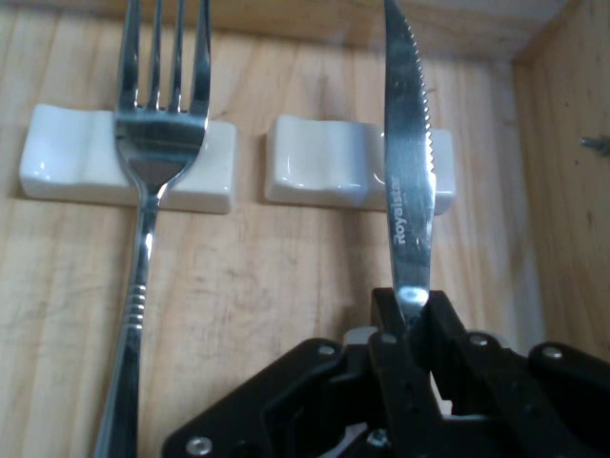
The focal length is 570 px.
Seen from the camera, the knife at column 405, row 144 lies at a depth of 18 cm.
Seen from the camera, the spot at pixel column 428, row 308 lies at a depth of 17 cm.
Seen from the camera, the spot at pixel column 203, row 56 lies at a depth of 22 cm.
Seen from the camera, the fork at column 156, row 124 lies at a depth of 21 cm.
